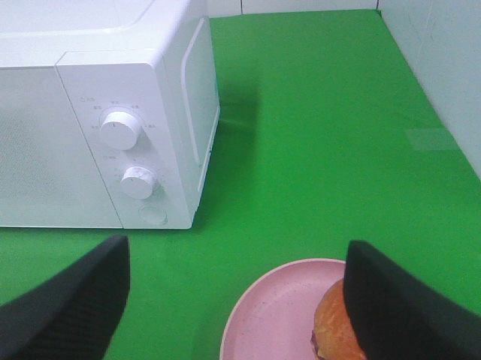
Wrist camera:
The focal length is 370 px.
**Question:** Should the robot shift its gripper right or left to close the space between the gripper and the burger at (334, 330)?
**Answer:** Right

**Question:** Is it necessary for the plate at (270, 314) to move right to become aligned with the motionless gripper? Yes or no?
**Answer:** No

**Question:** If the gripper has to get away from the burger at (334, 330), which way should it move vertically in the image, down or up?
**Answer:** Up

